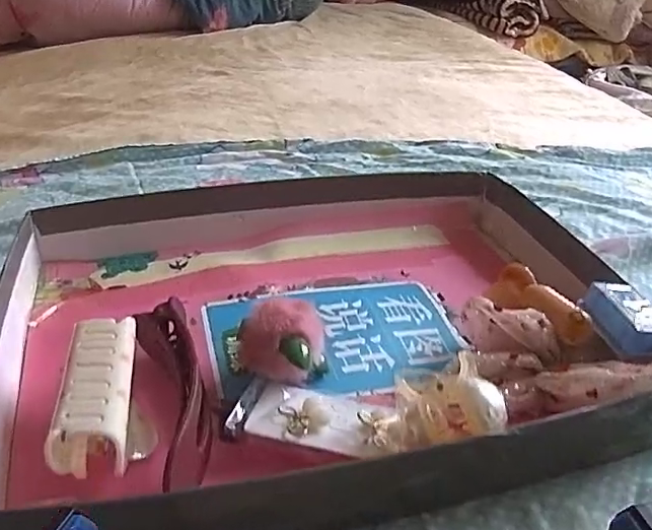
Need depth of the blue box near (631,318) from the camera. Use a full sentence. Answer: The blue box near (631,318) has a depth from the camera of 0.258 metres.
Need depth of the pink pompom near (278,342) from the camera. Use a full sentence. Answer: The pink pompom near (278,342) has a depth from the camera of 0.254 metres.
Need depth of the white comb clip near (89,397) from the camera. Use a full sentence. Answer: The white comb clip near (89,397) has a depth from the camera of 0.208 metres.
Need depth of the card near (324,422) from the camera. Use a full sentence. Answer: The card near (324,422) has a depth from the camera of 0.235 metres.
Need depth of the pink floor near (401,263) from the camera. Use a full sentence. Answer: The pink floor near (401,263) has a depth from the camera of 0.374 metres.
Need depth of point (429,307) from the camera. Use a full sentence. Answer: Point (429,307) has a depth from the camera of 0.330 metres.
